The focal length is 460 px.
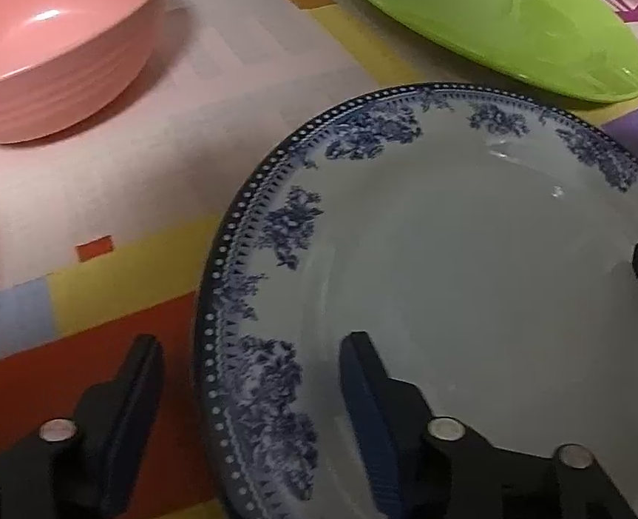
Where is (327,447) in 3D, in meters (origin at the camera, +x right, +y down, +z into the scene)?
(0.003, 0.048, 0.110)

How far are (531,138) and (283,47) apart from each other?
124 millimetres

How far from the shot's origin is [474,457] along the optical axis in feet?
0.238

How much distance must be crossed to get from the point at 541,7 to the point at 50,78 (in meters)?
0.315

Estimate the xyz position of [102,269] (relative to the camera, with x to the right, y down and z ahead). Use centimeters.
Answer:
(-7.0, 0.4, 13.7)

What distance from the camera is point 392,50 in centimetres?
21.4

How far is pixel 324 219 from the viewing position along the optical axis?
14.4cm

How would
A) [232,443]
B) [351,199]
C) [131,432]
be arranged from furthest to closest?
[351,199]
[232,443]
[131,432]

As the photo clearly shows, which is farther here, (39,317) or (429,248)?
(429,248)

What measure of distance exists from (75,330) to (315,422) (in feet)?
0.255

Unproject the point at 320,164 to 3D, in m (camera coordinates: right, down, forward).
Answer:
(0.001, -0.032, 0.152)

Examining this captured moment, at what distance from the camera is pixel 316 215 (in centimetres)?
14.4

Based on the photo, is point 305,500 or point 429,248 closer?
point 305,500

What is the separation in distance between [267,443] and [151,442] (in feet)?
0.112

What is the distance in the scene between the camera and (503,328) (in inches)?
5.56

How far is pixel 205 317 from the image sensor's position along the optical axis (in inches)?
4.66

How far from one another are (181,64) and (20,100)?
0.295ft

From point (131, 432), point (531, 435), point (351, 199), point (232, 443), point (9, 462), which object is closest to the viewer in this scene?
point (9, 462)

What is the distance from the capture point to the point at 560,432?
12.4 centimetres

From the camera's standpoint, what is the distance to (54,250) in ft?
0.451

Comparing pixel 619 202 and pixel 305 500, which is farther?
pixel 619 202

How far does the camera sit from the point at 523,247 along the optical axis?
0.158 metres

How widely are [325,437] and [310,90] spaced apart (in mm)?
143
